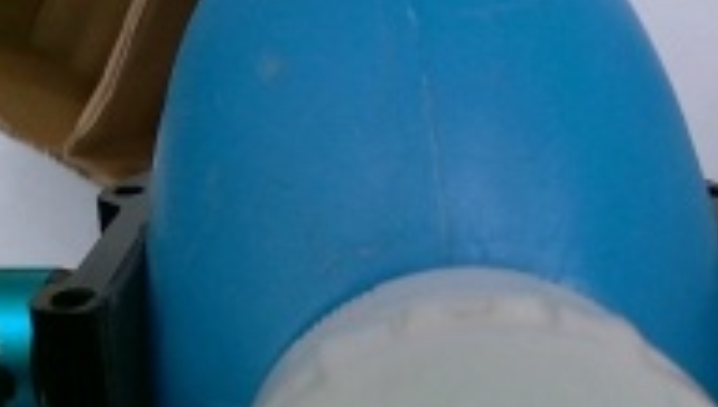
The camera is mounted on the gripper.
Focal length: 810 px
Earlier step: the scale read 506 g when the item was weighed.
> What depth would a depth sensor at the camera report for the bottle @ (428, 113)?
About 0.081 metres
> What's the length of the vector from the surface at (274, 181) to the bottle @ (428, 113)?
About 0.017 metres
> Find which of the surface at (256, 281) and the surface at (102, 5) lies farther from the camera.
The surface at (102, 5)
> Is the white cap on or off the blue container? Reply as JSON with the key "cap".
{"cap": "on"}
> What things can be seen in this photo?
There is a blue container with a white cap, a brown cardboard object, and black and teal gripper parts.
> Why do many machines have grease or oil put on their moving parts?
It reduces friction, so the parts move smoothly and wear out more slowly.
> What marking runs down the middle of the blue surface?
a thin, pale seam line
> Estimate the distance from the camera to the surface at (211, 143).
About 0.087 metres
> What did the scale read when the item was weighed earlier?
506 g
